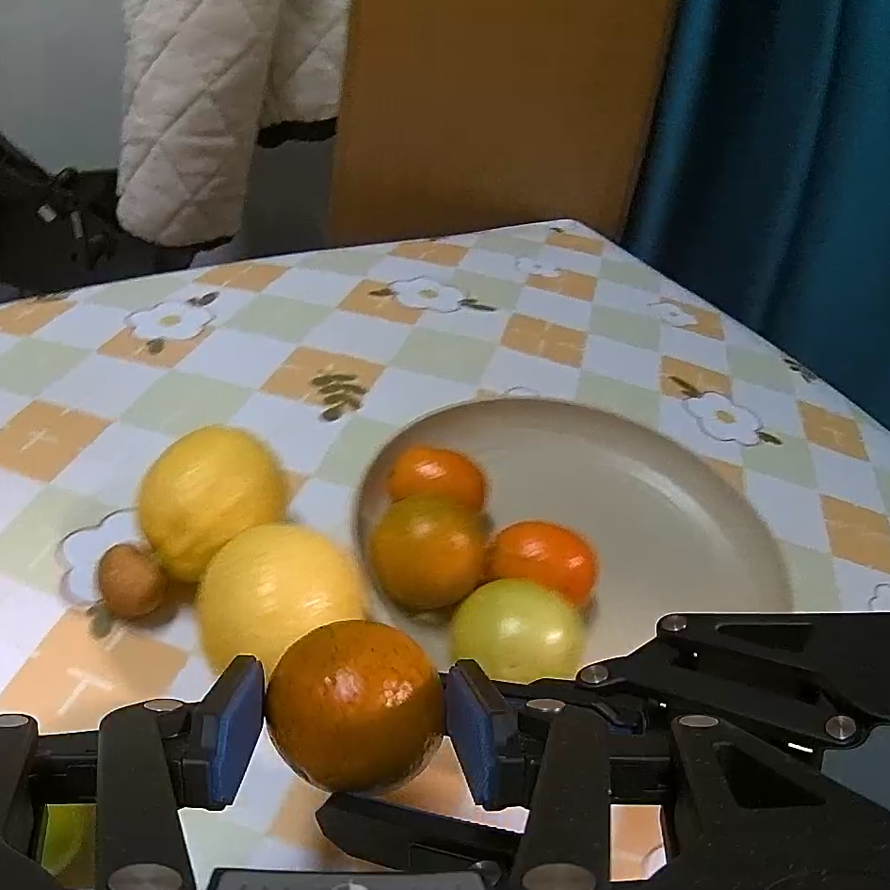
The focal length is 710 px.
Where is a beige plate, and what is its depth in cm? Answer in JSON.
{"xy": [679, 541], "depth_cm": 30.7}
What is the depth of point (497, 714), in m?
0.11
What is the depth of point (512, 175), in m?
0.65
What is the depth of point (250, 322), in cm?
43.5
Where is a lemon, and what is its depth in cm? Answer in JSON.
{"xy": [218, 481], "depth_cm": 25.2}
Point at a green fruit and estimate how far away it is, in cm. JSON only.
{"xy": [511, 626], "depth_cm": 22.0}
